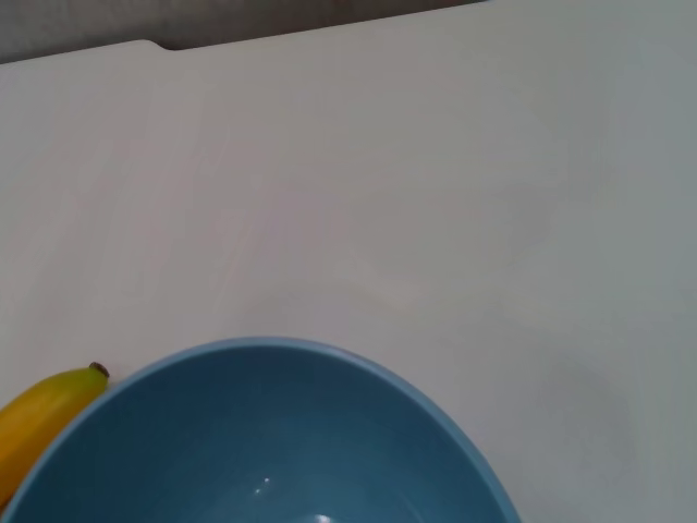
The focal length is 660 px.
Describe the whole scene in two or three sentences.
A blue bowl sits at the bottom of the view on a plain, pale surface, with a yellow fruit with a greenish tip partly visible to its left. The rest of the pale surface is bare, and a strip of darker grey shows beyond its edge at the top left.
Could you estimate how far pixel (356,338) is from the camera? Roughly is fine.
348 mm
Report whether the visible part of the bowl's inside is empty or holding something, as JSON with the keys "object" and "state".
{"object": "bowl", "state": "empty"}
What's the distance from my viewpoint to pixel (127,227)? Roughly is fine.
449 mm
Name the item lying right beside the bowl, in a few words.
A yellow banana
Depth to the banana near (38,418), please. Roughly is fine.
347 mm
